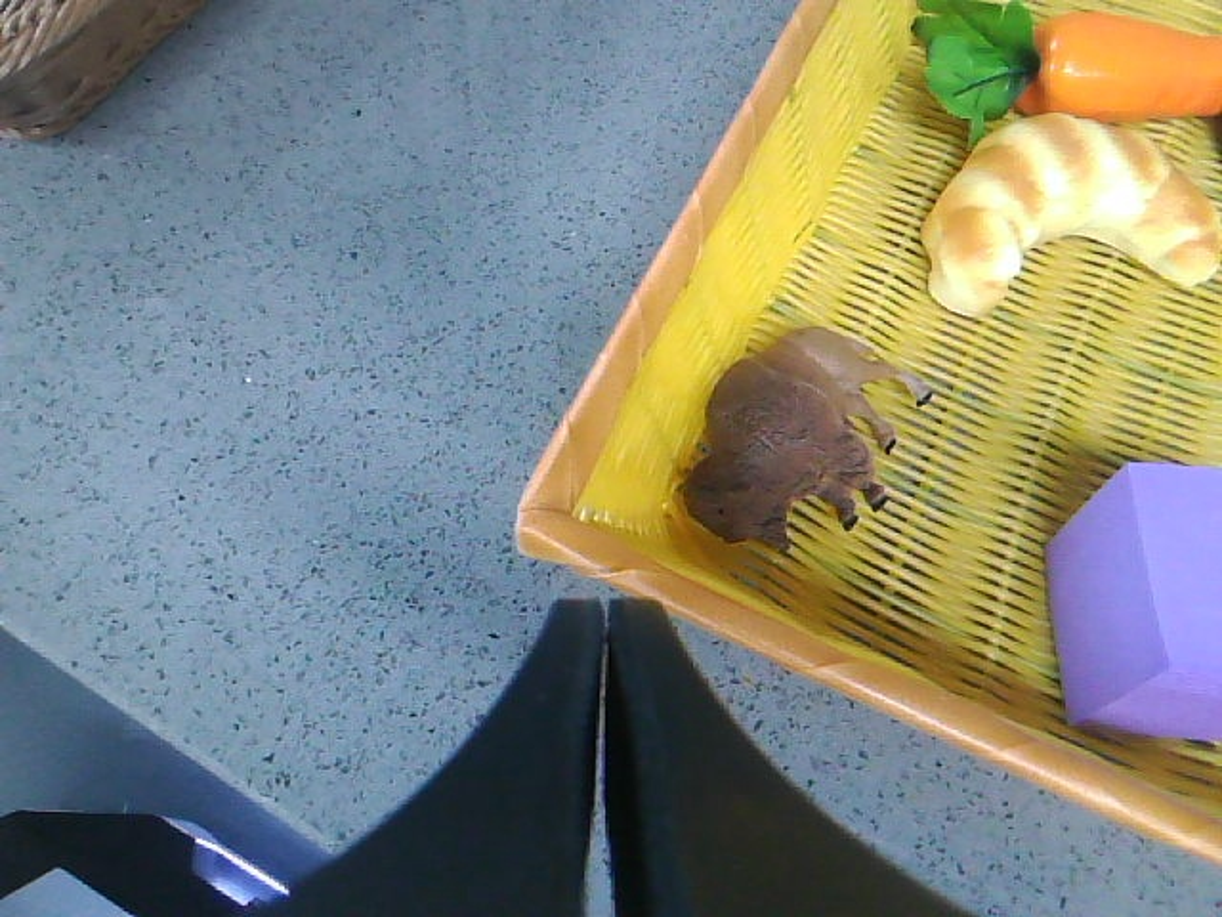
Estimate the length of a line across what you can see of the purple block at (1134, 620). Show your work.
Physical size ≈ 7.8 cm
Endpoints: (1134, 465), (1134, 730)
Apparent size = 730 - 465 = 265 px
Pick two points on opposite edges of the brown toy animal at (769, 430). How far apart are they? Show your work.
Physical size ≈ 5.6 cm
Endpoints: (709, 404), (873, 476)
Apparent size = √((873 - 709)² + (476 - 404)²) = 179 px
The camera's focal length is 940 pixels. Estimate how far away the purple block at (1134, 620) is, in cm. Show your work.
Distance = focal length · physical size / apparent size = 940 · 7.8 / 265 = 27.7 cm
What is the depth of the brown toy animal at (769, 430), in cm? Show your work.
Distance = focal length · physical size / apparent size = 940 · 5.6 / 179 = 29.4 cm
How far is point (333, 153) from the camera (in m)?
0.375
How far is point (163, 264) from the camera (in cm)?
35.0
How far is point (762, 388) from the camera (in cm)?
29.5
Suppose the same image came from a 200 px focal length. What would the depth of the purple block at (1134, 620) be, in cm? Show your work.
Distance = focal length · physical size / apparent size = 200 · 7.8 / 265 = 5.9 cm
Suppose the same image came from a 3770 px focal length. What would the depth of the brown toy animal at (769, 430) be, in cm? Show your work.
Distance = focal length · physical size / apparent size = 3770 · 5.6 / 179 = 117.9 cm
